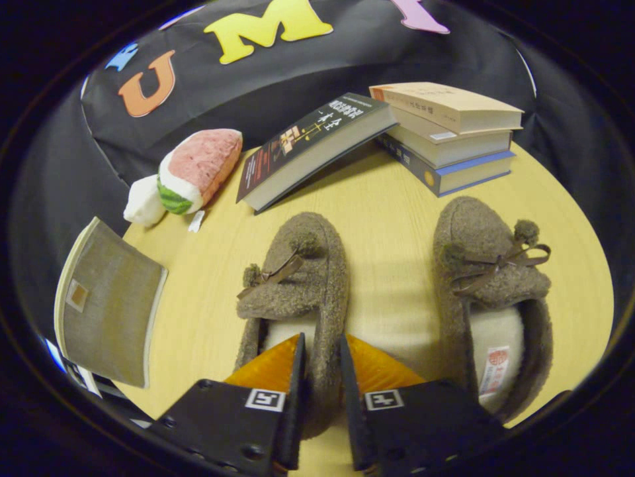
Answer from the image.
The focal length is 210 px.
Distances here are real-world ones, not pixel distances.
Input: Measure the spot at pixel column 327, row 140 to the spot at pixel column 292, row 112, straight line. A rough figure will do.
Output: Around 40 cm.
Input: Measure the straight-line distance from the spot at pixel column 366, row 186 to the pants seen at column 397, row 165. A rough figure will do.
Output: I'd need a view that shows the pants, and this one doesn't.
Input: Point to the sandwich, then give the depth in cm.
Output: I can't see the sandwich here.
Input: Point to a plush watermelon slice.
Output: column 196, row 169
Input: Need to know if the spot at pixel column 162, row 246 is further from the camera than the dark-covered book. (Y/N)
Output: Y.
